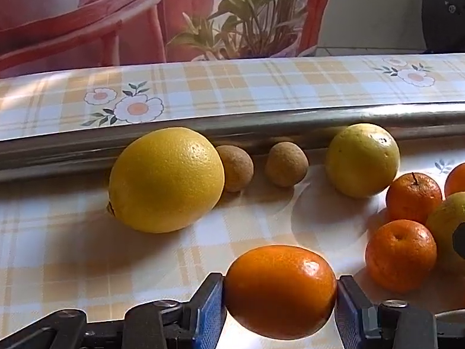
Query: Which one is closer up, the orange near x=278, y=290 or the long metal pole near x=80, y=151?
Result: The orange.
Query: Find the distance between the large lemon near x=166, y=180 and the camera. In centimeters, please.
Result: ~21.4 cm.
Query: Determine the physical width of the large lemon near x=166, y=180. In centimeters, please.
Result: ~6.3 cm.
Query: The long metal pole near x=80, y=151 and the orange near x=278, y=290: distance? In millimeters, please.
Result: ~176 mm.
